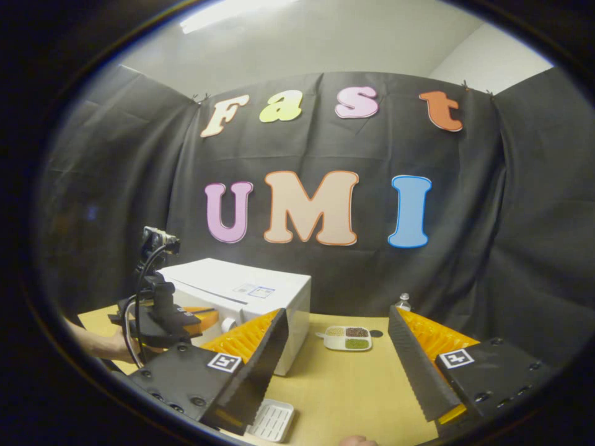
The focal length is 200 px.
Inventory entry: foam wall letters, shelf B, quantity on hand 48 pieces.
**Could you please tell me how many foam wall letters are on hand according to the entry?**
48 pieces

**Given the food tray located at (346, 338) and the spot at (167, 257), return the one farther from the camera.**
Of the food tray located at (346, 338) and the spot at (167, 257), the one sitting further away is the spot at (167, 257).

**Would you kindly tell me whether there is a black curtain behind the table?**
Yes, a black curtain hangs behind the table.

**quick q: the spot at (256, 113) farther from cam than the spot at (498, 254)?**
yes

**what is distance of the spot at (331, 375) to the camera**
Seen from the camera, the spot at (331, 375) lies at a depth of 15.4 inches.

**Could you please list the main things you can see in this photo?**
I can see colourful cut-out letters on a black curtain, a white box-shaped appliance, small white trays, a wooden-looking table and black and yellow grippers.

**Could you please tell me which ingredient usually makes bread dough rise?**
Yeast

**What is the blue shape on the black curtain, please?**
It is a large cut-out letter I.

